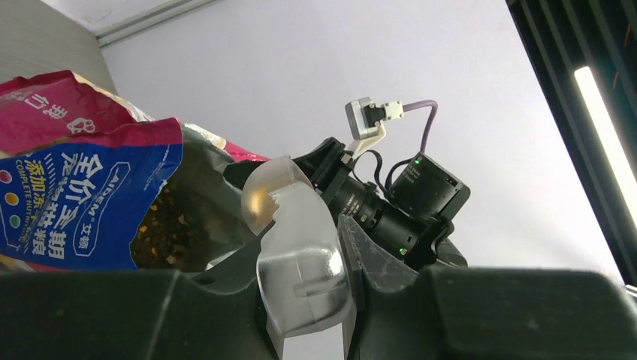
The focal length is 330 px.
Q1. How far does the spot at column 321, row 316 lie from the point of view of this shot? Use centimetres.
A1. 8.7 centimetres

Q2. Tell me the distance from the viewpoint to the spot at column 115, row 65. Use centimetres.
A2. 78.2 centimetres

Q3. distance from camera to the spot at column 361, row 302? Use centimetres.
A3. 7.0 centimetres

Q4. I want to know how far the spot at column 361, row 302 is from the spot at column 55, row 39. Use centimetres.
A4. 77.1 centimetres

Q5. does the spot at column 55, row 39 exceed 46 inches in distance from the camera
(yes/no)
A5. no

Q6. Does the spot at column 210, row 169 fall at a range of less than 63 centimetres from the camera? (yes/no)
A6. yes

